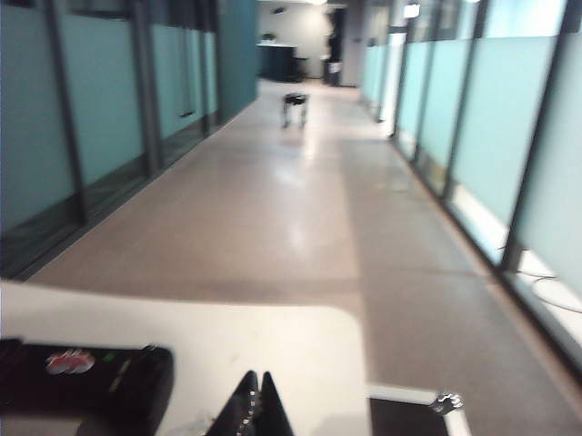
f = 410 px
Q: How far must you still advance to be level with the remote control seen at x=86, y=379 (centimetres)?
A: 20.9
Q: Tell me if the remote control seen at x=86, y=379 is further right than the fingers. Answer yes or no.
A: No
